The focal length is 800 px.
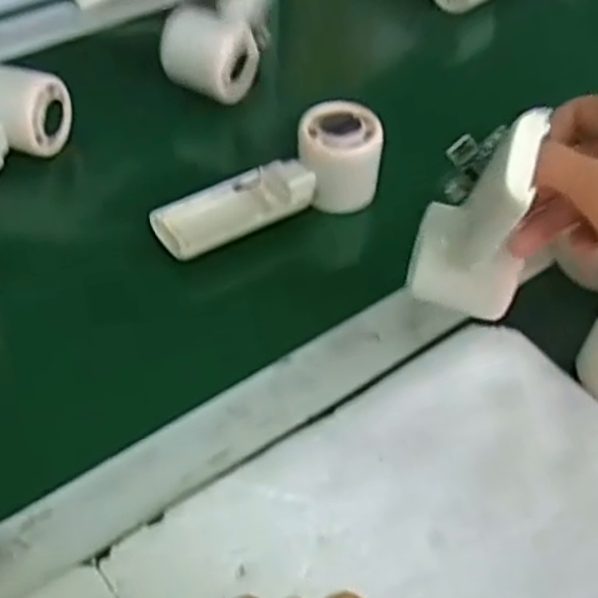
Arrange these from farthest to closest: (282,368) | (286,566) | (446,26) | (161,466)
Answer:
(446,26), (282,368), (161,466), (286,566)

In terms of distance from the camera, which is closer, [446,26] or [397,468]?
[397,468]

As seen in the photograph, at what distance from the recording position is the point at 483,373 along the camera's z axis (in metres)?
0.443

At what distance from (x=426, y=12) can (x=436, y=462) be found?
0.538m

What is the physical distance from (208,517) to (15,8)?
524mm

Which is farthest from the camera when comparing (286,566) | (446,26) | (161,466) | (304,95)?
(304,95)

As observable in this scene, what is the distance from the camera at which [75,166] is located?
627 millimetres

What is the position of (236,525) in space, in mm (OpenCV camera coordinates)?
(-31, 110, 383)

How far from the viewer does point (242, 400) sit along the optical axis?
44.7 cm

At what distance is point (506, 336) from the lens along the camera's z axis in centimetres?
46.8

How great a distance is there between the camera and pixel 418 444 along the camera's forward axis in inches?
16.21

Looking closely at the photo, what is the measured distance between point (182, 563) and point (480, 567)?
140 mm

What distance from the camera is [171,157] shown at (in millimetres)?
682

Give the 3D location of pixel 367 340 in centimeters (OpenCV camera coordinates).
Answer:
(4.1, 2.5, 48.1)

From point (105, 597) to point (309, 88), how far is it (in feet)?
2.180

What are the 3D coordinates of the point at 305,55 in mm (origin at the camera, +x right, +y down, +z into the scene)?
(7, -264, 880)

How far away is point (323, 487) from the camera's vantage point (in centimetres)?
39.6

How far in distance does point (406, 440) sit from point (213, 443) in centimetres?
10.3

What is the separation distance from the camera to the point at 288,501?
39.1 cm

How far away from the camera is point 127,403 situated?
0.619m

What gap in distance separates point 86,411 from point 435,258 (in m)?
0.318

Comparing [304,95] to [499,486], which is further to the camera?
[304,95]

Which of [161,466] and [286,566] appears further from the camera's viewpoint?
[161,466]
